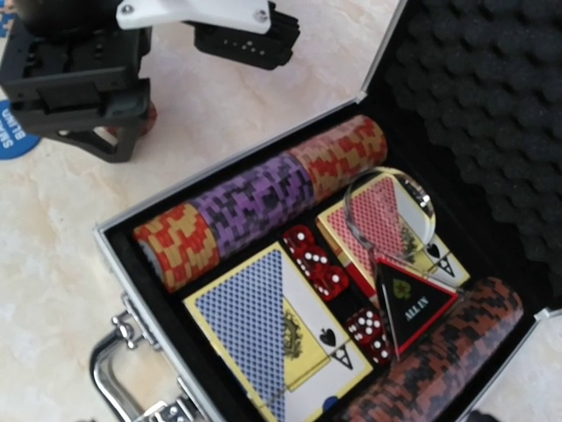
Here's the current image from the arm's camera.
Question: closer one? point x=319, y=104 / point x=153, y=105
Answer: It's point x=153, y=105.

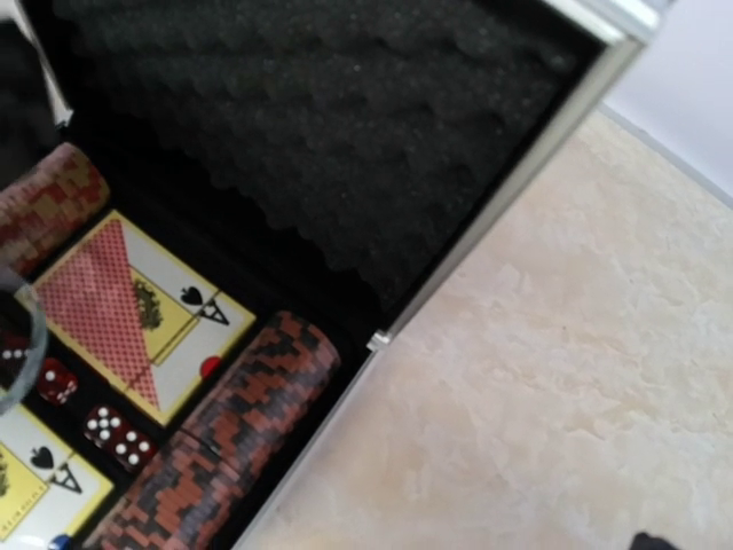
Question: closer one? point x=718, y=505 / point x=222, y=135
Answer: It's point x=222, y=135.

